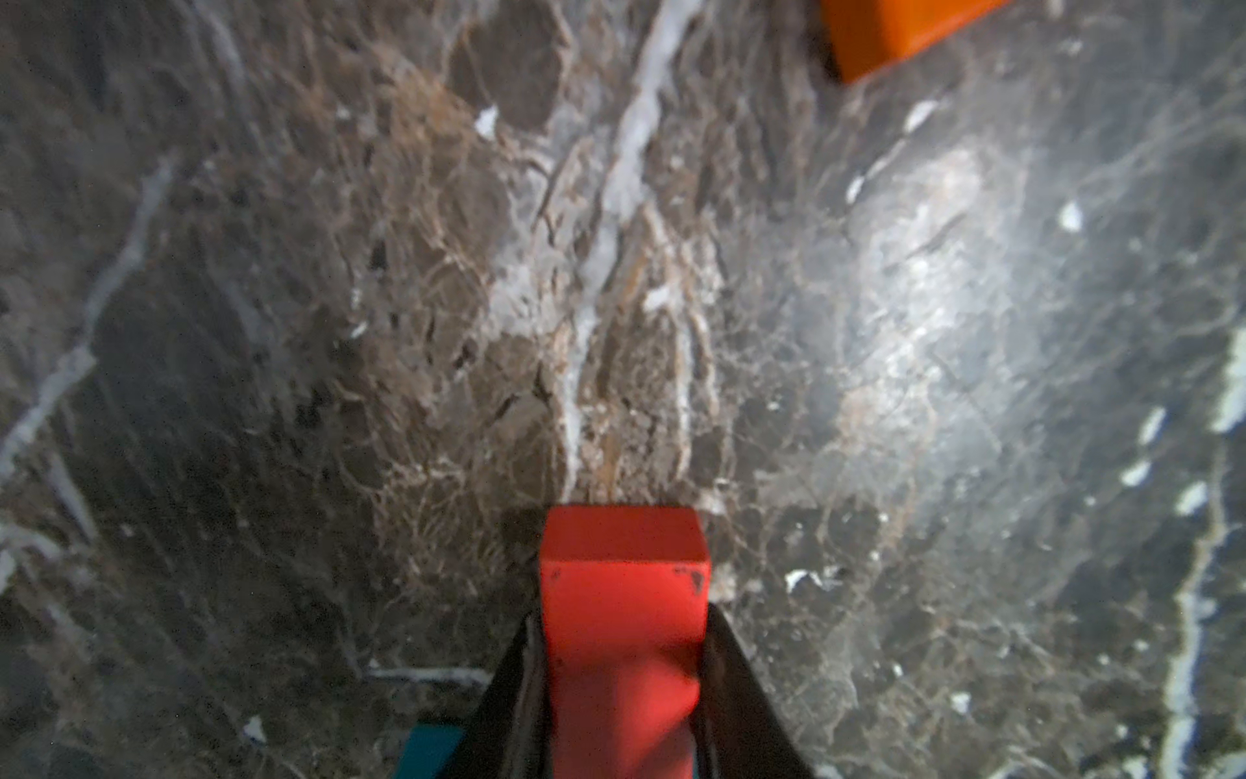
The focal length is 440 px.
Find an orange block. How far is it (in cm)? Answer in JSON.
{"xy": [880, 30], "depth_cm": 5.1}
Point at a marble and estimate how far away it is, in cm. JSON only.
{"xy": [538, 252], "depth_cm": 7.3}
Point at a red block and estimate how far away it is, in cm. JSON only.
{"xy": [625, 558], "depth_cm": 7.4}
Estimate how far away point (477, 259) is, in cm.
7.4
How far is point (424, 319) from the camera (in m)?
0.077
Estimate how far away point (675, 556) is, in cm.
7.5
